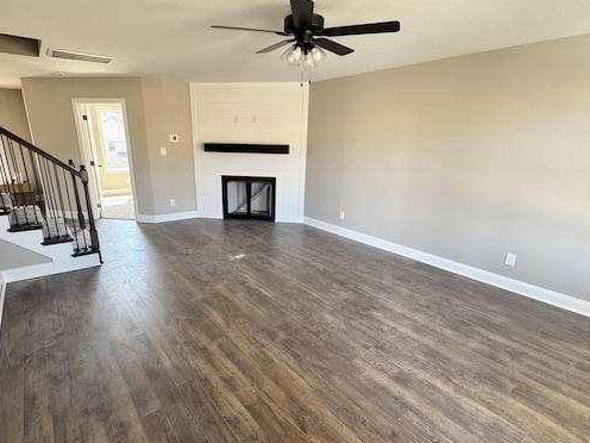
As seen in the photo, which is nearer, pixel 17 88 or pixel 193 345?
pixel 193 345

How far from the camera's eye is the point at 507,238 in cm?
368

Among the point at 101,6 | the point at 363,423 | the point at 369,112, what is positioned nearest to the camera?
the point at 363,423

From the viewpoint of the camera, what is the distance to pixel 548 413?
6.64 ft

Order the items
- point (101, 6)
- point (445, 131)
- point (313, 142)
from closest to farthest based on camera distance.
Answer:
point (101, 6) → point (445, 131) → point (313, 142)

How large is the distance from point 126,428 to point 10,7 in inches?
124

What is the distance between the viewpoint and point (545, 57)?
3276 mm

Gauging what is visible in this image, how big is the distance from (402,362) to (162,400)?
5.70 feet

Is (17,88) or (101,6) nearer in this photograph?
(101,6)

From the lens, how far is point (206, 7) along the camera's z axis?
8.18ft

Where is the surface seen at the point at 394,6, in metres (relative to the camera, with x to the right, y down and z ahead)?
(0.71, -1.55, 2.50)

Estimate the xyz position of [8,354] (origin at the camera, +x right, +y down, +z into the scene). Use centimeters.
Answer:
(-219, 102, 227)

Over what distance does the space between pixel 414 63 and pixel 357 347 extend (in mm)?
3538

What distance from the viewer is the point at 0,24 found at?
2794 millimetres

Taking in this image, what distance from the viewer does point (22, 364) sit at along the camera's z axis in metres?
2.17

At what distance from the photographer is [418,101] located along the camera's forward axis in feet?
14.1

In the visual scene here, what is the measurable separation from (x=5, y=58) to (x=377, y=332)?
17.3 feet

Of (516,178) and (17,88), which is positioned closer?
(516,178)

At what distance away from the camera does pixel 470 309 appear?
3273mm

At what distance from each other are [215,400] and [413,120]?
3998 mm

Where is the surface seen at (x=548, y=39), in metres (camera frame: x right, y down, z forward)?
(2.34, -1.66, 3.23)

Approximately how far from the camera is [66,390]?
77.1 inches

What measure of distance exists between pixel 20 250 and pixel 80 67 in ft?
8.65
